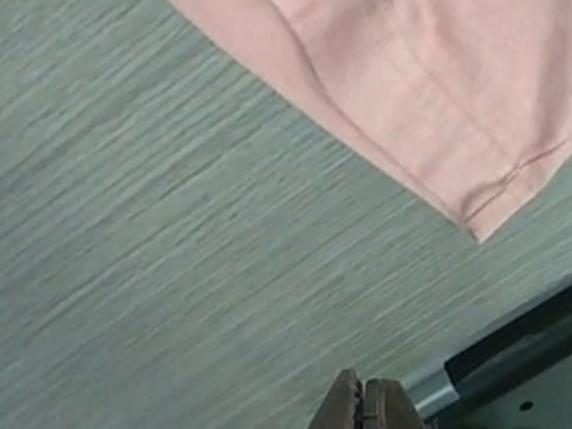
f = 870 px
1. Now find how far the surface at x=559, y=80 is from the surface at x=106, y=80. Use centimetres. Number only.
13.0
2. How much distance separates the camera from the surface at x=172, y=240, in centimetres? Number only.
27.3
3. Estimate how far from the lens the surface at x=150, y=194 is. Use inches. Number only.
10.3
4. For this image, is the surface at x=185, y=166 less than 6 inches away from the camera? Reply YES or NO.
NO.
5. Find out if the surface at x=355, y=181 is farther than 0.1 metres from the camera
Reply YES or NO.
YES.
